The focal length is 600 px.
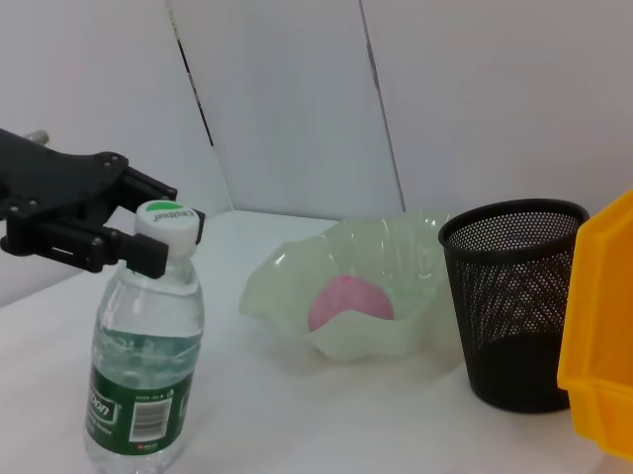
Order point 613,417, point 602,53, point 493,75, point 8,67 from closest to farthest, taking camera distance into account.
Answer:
1. point 613,417
2. point 602,53
3. point 493,75
4. point 8,67

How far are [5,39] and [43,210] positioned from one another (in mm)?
594

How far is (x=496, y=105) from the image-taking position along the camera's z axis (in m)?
0.57

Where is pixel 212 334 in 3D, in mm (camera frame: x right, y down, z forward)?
(-103, 90, 559)

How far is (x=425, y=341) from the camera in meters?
0.45

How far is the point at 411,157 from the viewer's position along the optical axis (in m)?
0.67

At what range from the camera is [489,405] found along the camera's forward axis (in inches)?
14.44

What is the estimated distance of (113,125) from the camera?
87.8 cm

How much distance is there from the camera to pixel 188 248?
34.6cm

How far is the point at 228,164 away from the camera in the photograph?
966 millimetres

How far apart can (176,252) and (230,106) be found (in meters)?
0.59

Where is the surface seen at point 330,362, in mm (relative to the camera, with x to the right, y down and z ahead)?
(6, 95, 458)

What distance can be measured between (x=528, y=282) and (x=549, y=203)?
7.3cm

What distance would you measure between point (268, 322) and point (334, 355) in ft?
0.18

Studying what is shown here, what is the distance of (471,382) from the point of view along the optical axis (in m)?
0.38

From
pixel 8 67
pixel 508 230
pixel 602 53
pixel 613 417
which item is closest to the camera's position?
pixel 613 417

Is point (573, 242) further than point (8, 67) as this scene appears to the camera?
No

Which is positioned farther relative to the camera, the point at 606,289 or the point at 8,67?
the point at 8,67

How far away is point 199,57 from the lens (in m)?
0.90

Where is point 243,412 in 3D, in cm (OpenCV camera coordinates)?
(-5.6, 12.2, 42.2)

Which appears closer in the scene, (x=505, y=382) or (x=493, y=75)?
(x=505, y=382)

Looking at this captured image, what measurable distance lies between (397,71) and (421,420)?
1.303ft

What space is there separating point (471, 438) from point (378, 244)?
252 millimetres
